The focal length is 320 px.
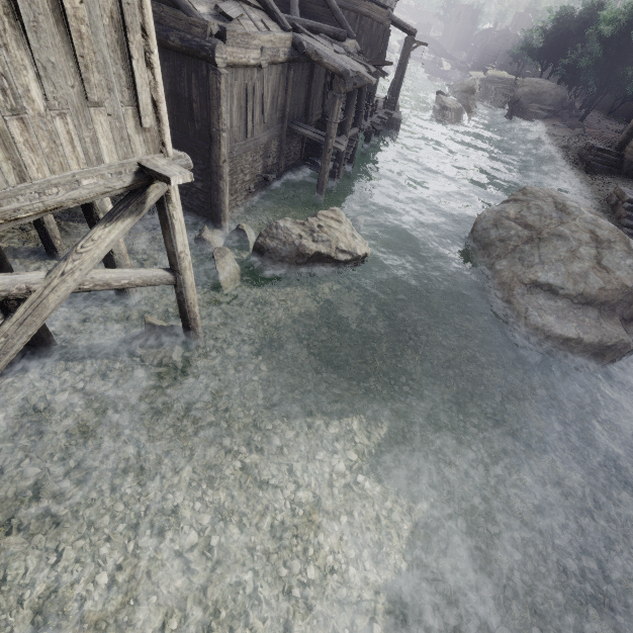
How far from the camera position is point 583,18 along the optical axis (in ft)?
156

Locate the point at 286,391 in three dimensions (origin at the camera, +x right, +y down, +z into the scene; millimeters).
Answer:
(-734, 1871, 8033)

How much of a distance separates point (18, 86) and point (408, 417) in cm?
875

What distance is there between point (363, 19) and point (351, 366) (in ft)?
94.4

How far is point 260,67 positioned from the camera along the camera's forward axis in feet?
35.1

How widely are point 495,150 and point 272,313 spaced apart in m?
31.9

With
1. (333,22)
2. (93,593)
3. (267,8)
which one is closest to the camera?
(93,593)

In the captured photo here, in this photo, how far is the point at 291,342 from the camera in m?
9.18

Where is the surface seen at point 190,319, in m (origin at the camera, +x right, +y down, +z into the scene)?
(-2.95, 0.06, 7.64)

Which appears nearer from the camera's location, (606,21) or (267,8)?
(267,8)

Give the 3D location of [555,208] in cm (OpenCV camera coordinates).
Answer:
(972, -437, 1306)

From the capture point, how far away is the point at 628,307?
9926 mm

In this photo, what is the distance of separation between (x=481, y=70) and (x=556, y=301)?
88241 millimetres

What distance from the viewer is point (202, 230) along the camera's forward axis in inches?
426

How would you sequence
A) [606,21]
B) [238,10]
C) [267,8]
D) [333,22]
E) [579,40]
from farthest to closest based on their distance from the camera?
1. [579,40]
2. [606,21]
3. [333,22]
4. [267,8]
5. [238,10]

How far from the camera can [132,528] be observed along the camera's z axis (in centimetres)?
552

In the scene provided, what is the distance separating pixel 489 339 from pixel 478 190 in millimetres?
15081

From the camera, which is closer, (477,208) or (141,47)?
(141,47)

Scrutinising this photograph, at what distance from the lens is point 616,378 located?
33.7 feet

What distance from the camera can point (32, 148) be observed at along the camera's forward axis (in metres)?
3.69

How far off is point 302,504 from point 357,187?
52.6ft

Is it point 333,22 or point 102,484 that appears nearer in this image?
point 102,484

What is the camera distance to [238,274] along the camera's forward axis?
10351 millimetres
